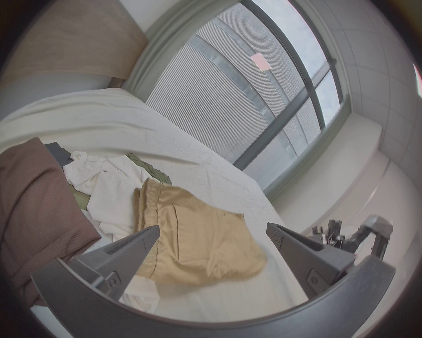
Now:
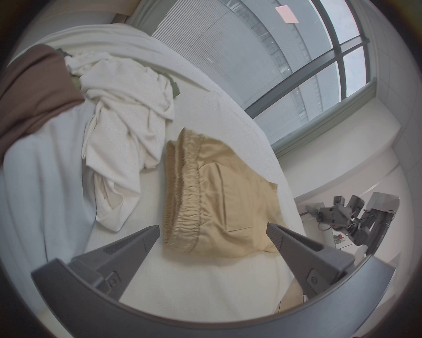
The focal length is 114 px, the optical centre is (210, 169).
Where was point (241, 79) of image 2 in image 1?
[230, 133]
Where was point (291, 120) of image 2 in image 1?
[281, 160]
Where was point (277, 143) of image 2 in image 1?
[273, 185]
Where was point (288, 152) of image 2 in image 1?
[284, 191]
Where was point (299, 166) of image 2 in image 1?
[298, 201]
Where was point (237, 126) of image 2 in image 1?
[230, 190]
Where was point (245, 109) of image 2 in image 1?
[237, 159]
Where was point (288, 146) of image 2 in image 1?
[283, 184]
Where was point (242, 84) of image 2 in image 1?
[231, 137]
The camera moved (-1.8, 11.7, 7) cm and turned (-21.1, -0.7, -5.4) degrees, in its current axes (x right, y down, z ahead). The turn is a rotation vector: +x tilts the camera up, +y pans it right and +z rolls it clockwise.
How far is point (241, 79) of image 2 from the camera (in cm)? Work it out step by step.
Same point in image 1: (230, 133)
Lens distortion: too large to triangulate
Estimated depth ≈ 100.7 cm
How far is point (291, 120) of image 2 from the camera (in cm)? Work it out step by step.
Same point in image 1: (281, 160)
Lens distortion: too large to triangulate
Estimated depth ≈ 135.3 cm
